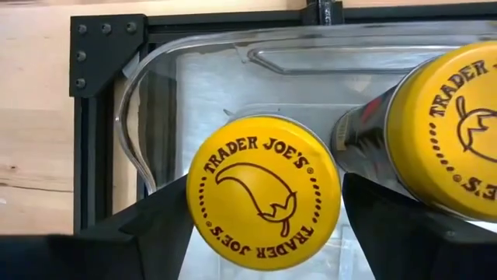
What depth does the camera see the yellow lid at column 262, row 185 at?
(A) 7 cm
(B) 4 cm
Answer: A
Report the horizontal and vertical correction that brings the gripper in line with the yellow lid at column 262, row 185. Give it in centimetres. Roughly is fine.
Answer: left by 1 cm, up by 2 cm
